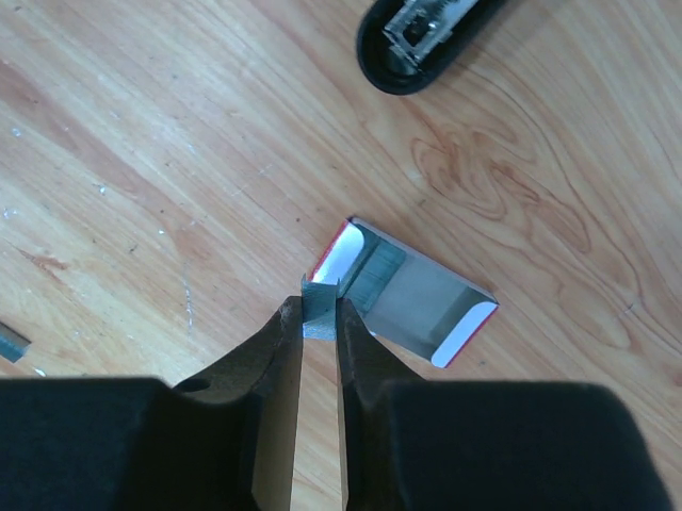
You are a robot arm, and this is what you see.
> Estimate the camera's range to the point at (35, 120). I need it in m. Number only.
0.17
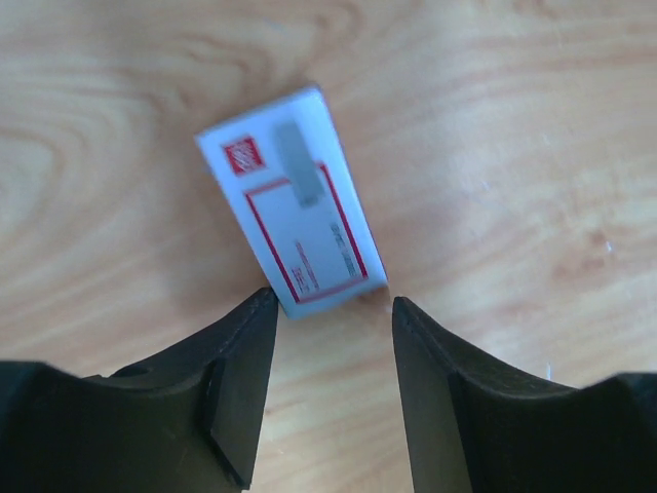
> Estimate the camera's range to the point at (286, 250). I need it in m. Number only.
0.14
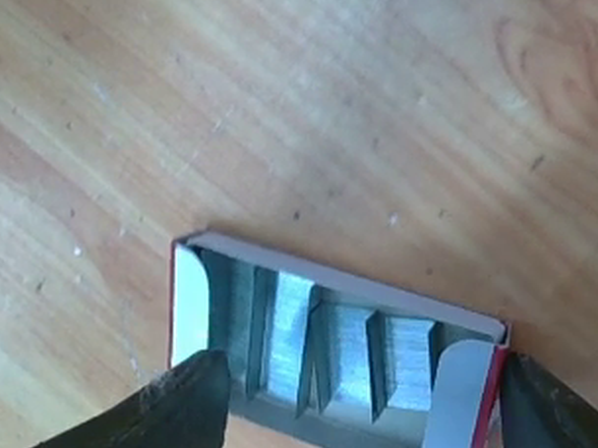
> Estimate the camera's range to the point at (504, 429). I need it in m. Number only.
0.14
